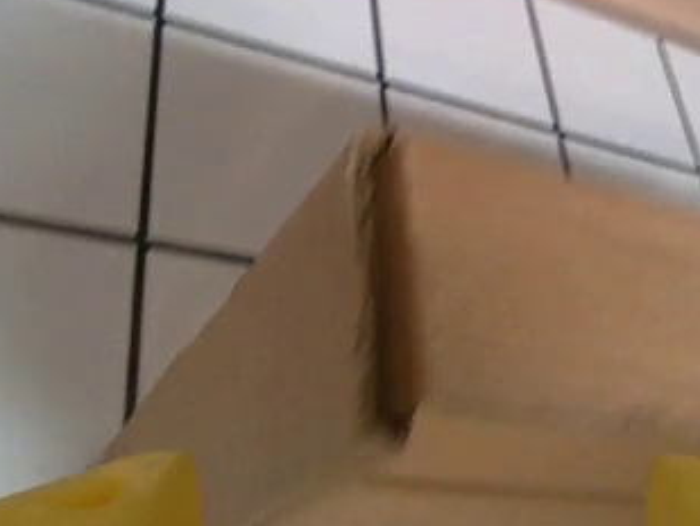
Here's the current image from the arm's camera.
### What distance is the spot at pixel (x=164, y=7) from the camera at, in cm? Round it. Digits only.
35

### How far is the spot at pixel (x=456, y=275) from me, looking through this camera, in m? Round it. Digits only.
0.13

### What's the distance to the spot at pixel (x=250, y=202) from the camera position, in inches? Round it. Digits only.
13

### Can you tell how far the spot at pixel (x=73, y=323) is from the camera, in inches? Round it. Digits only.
11

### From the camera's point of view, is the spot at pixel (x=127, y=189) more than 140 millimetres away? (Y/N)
Y

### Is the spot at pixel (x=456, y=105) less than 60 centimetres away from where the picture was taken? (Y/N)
Y

